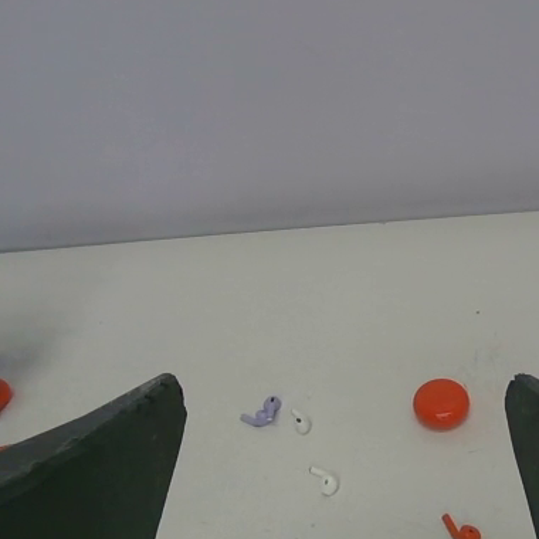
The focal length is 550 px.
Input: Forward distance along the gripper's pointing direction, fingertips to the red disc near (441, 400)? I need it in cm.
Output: Roughly 17.0 cm.
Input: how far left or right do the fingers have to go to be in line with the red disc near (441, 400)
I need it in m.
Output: Right by 0.080 m.
